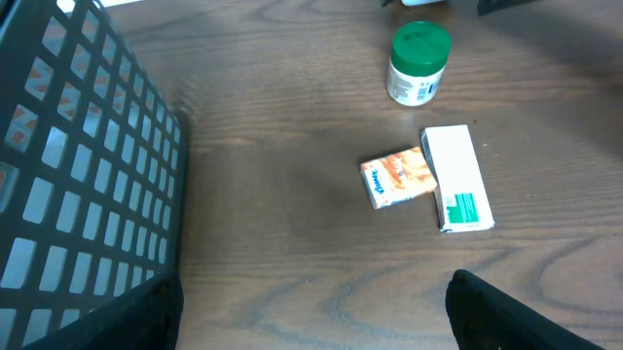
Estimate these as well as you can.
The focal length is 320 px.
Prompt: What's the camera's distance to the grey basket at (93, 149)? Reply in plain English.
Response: Roughly 9.3 inches.

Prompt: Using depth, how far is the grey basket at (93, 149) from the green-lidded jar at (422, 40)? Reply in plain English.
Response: Close to 13.7 inches.

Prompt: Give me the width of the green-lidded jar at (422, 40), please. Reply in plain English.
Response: 2.4 inches wide.

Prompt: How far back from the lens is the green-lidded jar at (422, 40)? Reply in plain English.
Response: Somewhere near 14.4 inches.

